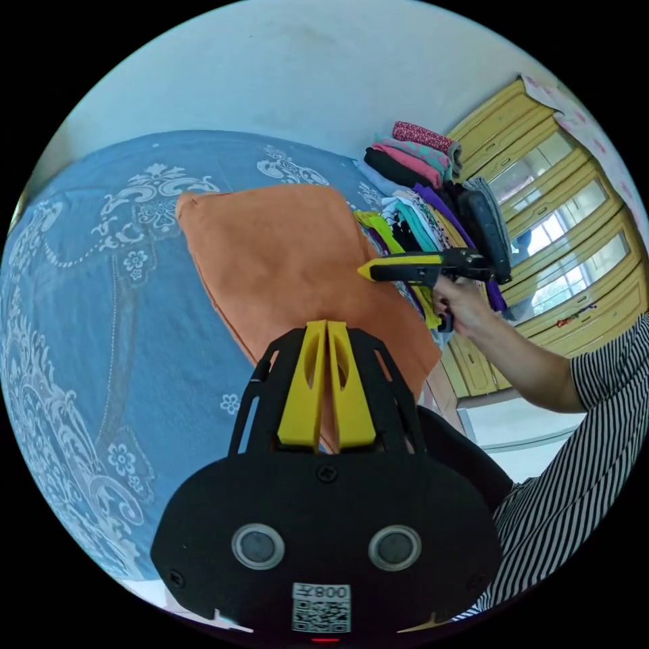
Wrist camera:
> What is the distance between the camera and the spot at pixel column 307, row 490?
That's 4.3cm.
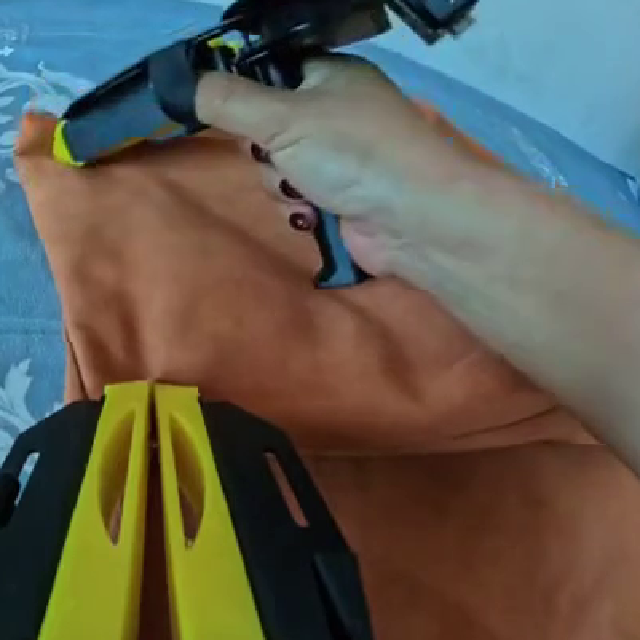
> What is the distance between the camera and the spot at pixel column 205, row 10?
That's 61.9cm.
